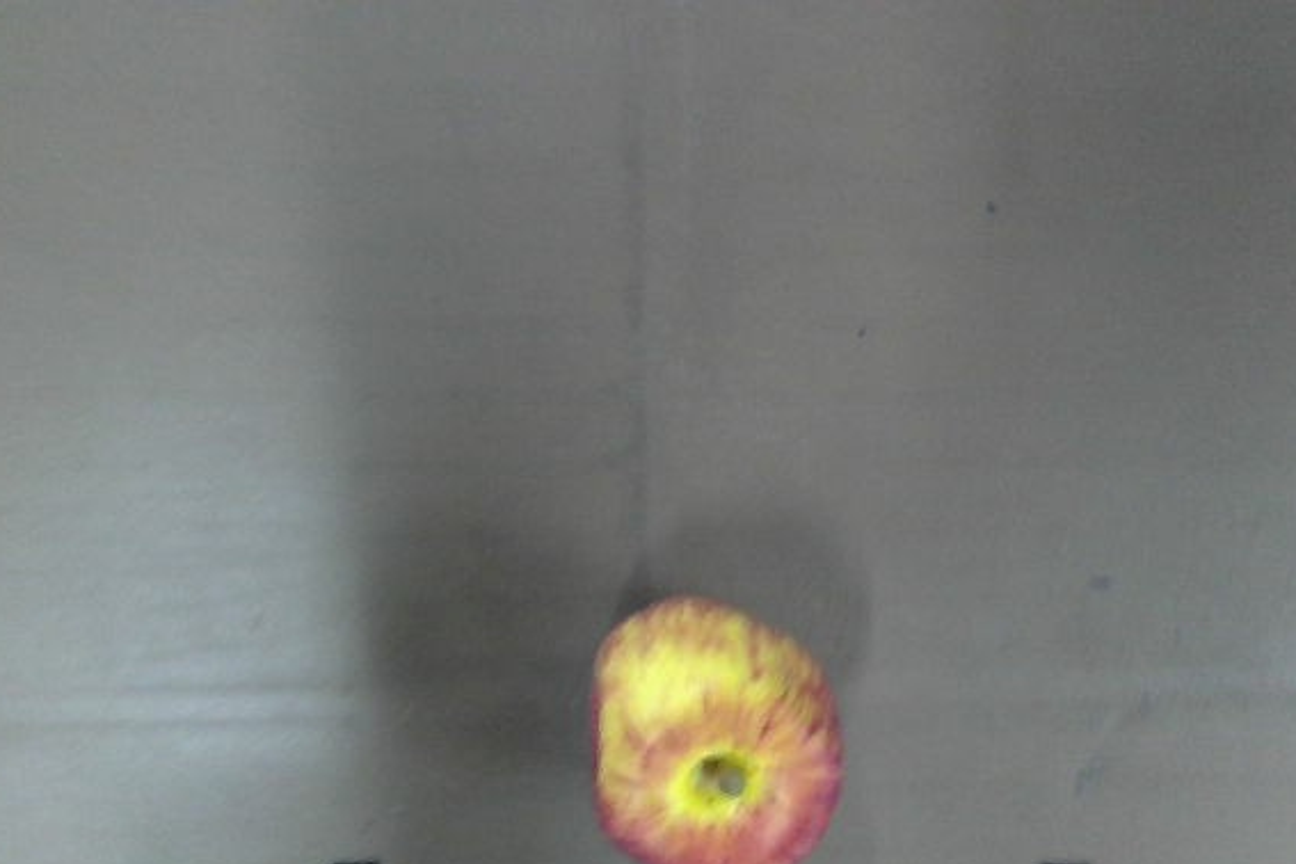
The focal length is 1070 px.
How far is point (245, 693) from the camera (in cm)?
25.6
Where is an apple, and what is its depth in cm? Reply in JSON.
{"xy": [716, 730], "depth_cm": 20.7}
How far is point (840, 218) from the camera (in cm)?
24.3
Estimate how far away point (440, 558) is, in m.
0.252
